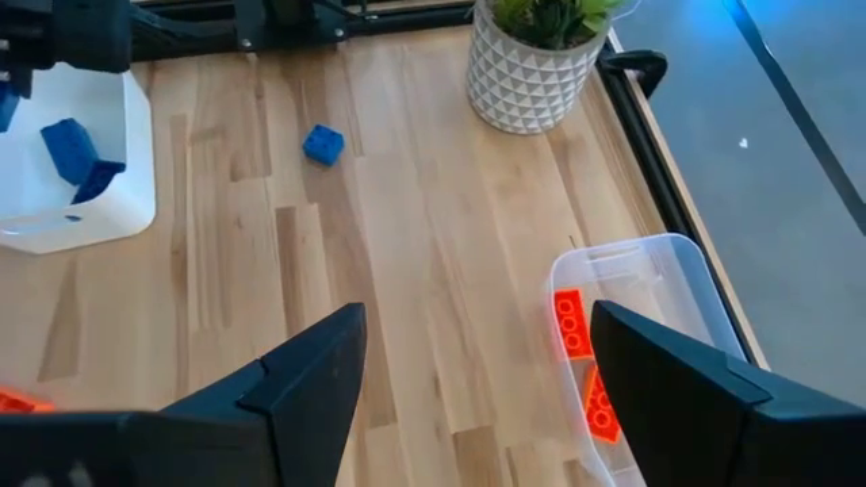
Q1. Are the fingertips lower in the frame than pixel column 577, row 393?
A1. no

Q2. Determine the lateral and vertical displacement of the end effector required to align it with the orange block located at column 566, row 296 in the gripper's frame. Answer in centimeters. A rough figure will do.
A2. right by 11 cm, down by 14 cm

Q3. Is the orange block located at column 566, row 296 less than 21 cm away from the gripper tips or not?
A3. no

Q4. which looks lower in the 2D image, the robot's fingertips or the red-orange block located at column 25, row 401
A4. the red-orange block located at column 25, row 401

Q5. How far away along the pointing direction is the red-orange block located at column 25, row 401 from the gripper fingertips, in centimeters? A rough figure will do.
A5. roughly 19 cm

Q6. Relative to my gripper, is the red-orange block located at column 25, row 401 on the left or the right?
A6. left

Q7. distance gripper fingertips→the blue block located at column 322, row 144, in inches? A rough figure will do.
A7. roughly 16 in

